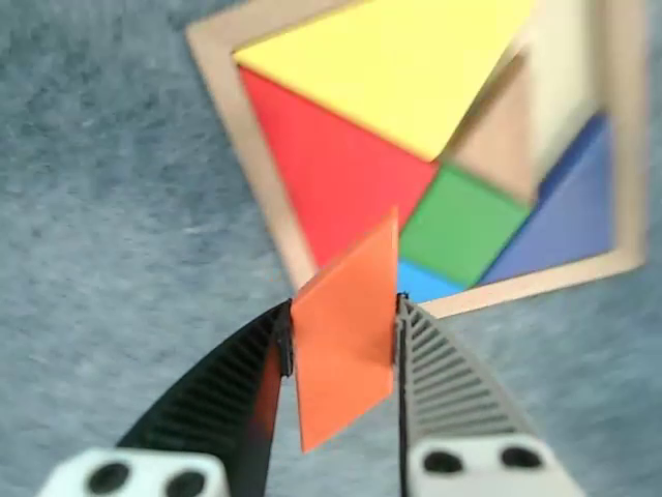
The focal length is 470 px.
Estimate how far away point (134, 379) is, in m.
0.216
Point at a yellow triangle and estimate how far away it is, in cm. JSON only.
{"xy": [398, 66], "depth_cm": 13.6}
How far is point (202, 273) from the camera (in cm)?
18.6
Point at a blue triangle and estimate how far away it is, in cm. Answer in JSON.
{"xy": [569, 225], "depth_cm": 16.2}
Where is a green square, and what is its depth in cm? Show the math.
Position in the image: (462, 222)
Edge pixels: (436, 272), (486, 185)
Span in pixels = sqrt((486 - 436)**2 + (272 - 185)**2) = 100 px
True span ~ 3.5 cm
Distance = focal length * true span / span in pixels = 470 * 3.5 / 100 = 16.4 cm
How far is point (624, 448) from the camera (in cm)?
21.4
